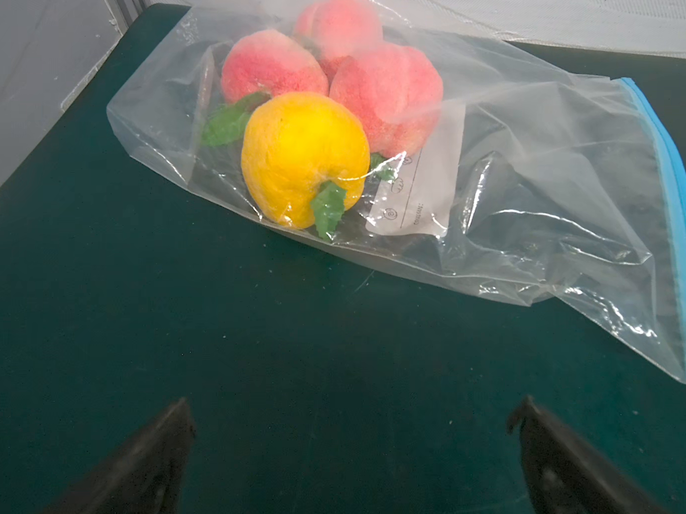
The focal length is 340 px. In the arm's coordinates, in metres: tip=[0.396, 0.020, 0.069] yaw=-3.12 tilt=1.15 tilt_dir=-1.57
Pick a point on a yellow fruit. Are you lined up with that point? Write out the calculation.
Yellow fruit: at (303, 144)
Where the gripper would land, going straight down: (352, 459)
Error right in the picture ≈ -0.027 m
Error up in the picture ≈ 0.123 m
Picture right, in the arm's axes = (cos(yaw), sin(yaw)) = (cos(-3.12), sin(-3.12)) = (-1.000, -0.022)
Picture up, in the arm's axes = (-sin(yaw), cos(yaw)) = (0.022, -1.000)
Move = error right × picture right + error up × picture up = -0.027 × (-1.000, -0.022) + 0.123 × (0.022, -1.000) = (0.030, -0.122) m
New position = tip + move = (0.396, 0.020) + (0.030, -0.122) = (0.426, -0.102) m
Distance to move = √(0.030² + (-0.122)²) = 0.126 m
Lined up (within 0.02 m)? 0.126 ≥ 0.02, so no
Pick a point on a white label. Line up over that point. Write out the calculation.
White label: at (412, 202)
Where the gripper would land, going straight down: (352, 459)
Error right in the picture ≈ 0.037 m
Error up in the picture ≈ 0.129 m
Picture right, in the arm's axes = (cos(yaw), sin(yaw)) = (cos(-3.12), sin(-3.12)) = (-1.000, -0.022)
Picture up, in the arm's axes = (-sin(yaw), cos(yaw)) = (0.022, -1.000)
Move = error right × picture right + error up × picture up = 0.037 × (-1.000, -0.022) + 0.129 × (0.022, -1.000) = (-0.034, -0.130) m
New position = tip + move = (0.396, 0.020) + (-0.034, -0.130) = (0.362, -0.110) m
Distance to move = √((-0.034)² + (-0.130)²) = 0.134 m
Lined up to begin with (within 0.02 m)? 0.134 ≥ 0.02, so no
